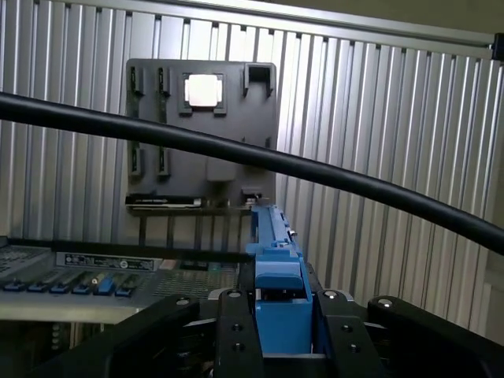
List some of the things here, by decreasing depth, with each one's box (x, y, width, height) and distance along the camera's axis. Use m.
1. gray motherboard fixture: [126, 59, 152, 151]; 0.432 m
2. gray motherboard fixture: [0, 244, 238, 80]; 0.302 m

